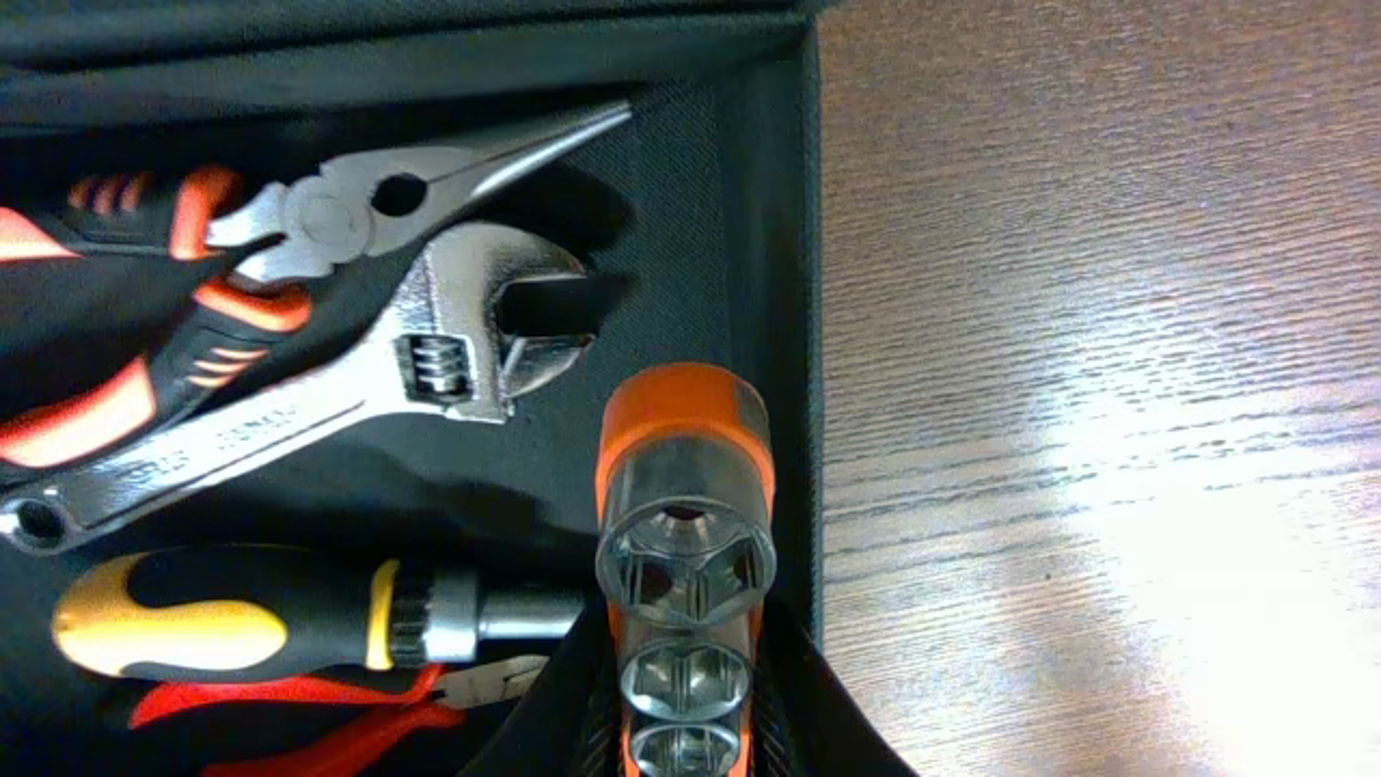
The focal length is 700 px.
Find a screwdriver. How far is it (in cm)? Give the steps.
Pixel: (219, 614)
Edges: (318, 553), (318, 670)
Size in the image = 670 - 553 = 117 px
Actual size ≈ 2.6 cm
Distance from the camera = focal length · actual size / size in the image = 700 · 2.6 / 117 = 15.6 cm
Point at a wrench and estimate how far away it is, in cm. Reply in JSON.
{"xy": [434, 363], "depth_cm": 14.6}
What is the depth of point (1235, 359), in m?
0.17
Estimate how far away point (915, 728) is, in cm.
21.2
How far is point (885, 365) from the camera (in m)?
0.17
